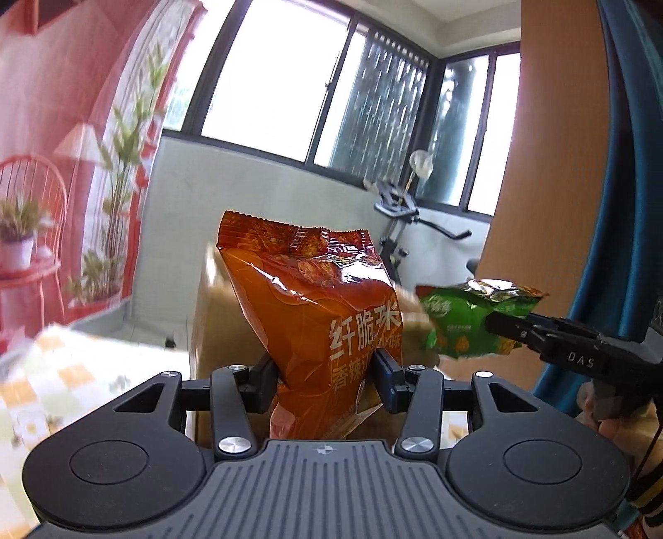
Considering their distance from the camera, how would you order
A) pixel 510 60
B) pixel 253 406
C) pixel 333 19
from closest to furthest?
pixel 253 406 < pixel 510 60 < pixel 333 19

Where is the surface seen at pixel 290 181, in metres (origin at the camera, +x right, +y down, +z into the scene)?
(-0.195, -0.541, 1.662)

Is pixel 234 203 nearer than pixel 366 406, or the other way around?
pixel 366 406

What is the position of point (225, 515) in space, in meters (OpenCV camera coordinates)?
(-0.017, 0.040, 0.039)

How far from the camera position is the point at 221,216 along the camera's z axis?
156.1 cm

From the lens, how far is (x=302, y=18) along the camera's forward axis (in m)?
1.475

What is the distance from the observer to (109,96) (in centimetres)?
73.8

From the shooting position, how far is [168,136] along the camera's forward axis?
4.606ft

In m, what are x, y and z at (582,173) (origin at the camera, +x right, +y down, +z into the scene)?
(0.554, -0.227, 0.466)

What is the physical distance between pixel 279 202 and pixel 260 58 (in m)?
0.922

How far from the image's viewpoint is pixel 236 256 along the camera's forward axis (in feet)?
0.391

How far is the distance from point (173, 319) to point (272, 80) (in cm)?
150.8

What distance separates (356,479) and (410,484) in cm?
1.0

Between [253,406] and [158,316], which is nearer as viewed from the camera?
[253,406]

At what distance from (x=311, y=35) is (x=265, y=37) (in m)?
0.305

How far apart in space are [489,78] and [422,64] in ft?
2.175

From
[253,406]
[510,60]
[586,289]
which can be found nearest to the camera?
[253,406]

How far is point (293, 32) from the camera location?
149.3 centimetres

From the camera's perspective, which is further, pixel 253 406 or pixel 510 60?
pixel 510 60

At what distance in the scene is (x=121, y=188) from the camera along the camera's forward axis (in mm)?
1010

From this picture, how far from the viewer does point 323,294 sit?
118 millimetres

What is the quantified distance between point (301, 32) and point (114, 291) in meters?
1.831

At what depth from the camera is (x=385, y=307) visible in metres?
0.138
